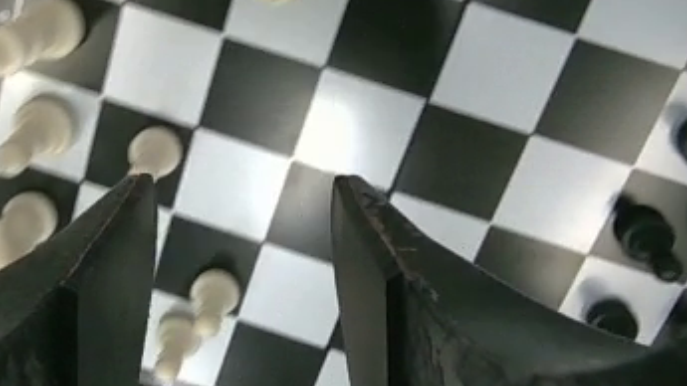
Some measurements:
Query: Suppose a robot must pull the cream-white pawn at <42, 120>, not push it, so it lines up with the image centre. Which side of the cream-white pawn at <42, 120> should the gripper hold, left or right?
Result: Right
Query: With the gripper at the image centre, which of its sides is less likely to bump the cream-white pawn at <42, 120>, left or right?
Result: Right
